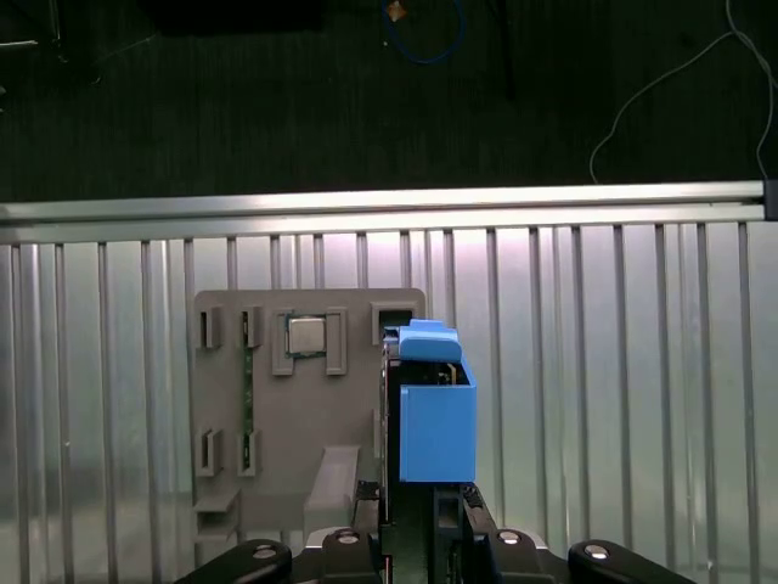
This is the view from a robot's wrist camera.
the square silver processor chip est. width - 1.3 inches.
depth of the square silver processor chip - 16.5 inches.
